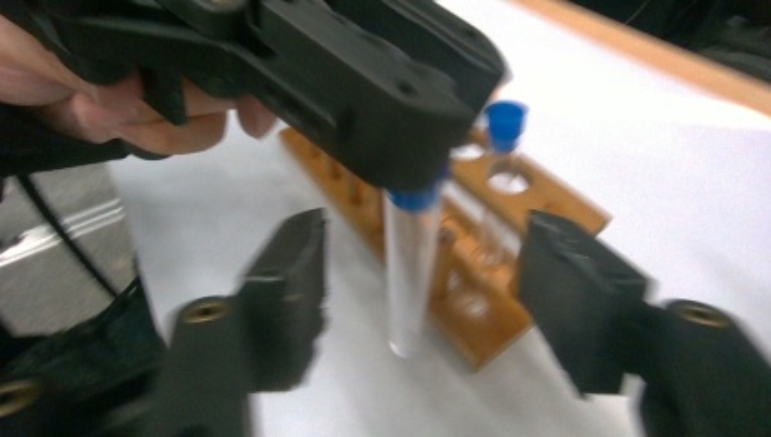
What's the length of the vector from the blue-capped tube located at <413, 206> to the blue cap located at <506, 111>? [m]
0.100
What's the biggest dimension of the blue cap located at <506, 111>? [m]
0.022
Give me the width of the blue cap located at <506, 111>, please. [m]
0.014
